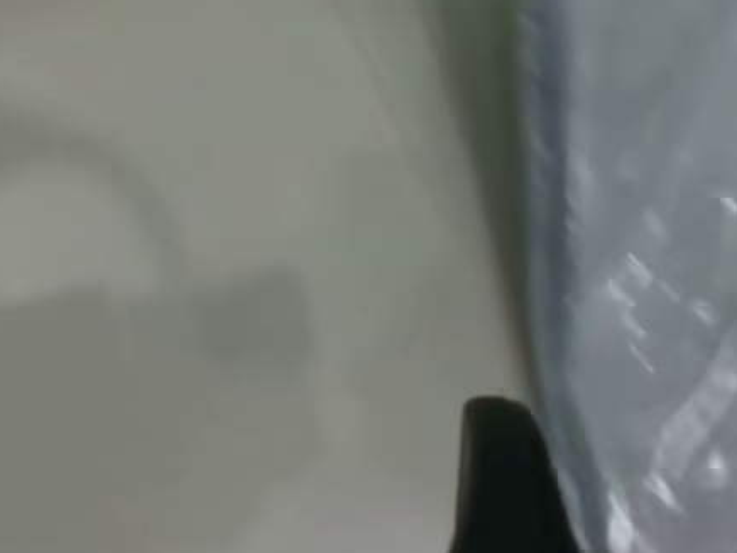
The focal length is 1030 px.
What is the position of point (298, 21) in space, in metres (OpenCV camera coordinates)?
(-0.017, -0.063, 0.253)

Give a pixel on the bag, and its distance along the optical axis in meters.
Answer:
(685, 242), 0.288 meters

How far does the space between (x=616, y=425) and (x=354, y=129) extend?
11.2 cm

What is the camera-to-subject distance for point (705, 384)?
298mm

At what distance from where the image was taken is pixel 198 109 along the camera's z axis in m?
0.24

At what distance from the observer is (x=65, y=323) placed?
0.23m

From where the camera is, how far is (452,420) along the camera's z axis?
0.28m

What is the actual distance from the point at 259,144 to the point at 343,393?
6.6cm

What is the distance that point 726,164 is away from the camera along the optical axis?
291 millimetres

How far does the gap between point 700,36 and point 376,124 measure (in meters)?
0.09

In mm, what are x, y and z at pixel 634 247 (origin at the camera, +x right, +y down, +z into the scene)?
(71, -8, 280)

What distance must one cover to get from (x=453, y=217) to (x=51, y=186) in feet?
0.34

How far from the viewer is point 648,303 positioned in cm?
28.5

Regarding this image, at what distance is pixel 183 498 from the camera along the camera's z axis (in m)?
0.24

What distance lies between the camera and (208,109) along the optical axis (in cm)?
24.2
